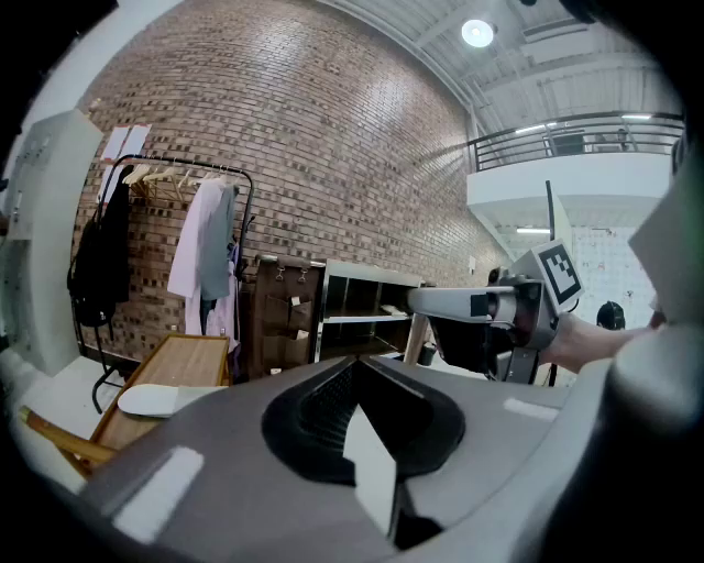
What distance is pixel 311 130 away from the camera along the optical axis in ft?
3.62

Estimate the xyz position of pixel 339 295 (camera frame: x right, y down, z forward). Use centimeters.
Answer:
(-10.7, 13.4, 135.1)

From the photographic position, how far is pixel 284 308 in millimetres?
709

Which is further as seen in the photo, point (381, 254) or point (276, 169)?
point (381, 254)

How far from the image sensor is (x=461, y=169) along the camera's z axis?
227.8 cm

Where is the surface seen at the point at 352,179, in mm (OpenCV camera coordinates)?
(1, -890, 1359)

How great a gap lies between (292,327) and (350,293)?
711mm

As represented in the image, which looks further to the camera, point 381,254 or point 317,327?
point 381,254

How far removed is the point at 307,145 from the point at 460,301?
5.083 ft

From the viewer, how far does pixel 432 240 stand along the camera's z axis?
2012mm

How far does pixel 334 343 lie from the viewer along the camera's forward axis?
1281 millimetres

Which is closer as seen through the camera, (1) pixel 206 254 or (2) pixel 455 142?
(1) pixel 206 254

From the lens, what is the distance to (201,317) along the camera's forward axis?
691 millimetres

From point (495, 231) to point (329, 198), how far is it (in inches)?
162.91

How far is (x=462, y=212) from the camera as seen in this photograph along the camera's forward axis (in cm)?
235.6

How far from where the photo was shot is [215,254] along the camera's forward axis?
0.59m

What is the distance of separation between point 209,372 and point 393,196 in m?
1.90
